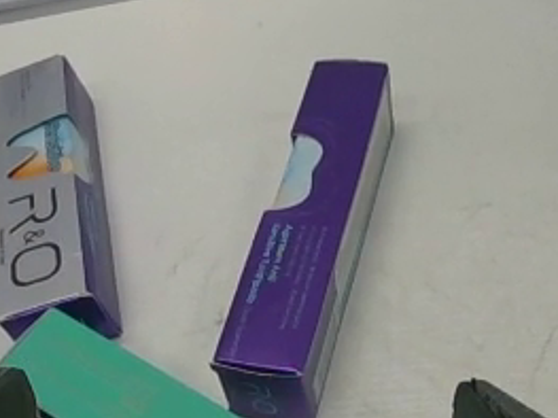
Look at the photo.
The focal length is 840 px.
What's the distance between the point at (x=452, y=56) and the point at (x=406, y=372) in mm? Answer in JSON.
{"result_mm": 216}

how far the point at (x=217, y=49) from the point at (x=503, y=88)
Measure in mm. Answer in JSON.
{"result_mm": 184}

Is the point at (x=183, y=395) in front of the point at (x=202, y=234), as seen from the camera? Answer in JSON.
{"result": true}

whats closer to the camera the point at (x=457, y=136) or the point at (x=217, y=49)
Answer in JSON.
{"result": "point at (x=457, y=136)"}

Depth estimate for the point at (x=452, y=56), please. Measure in mm. Answer in JSON.
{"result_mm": 506}

Tell me the distance from the viewpoint to the point at (x=406, y=372). Measure in mm. Answer in JSON.
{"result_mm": 371}

how far is it the point at (x=202, y=234) to the point at (x=183, y=395)
Measure in mm. Answer in JSON.
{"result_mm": 137}

Estimate the camera's range to the point at (x=503, y=88). Measure in mm. Answer in JSON.
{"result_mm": 480}

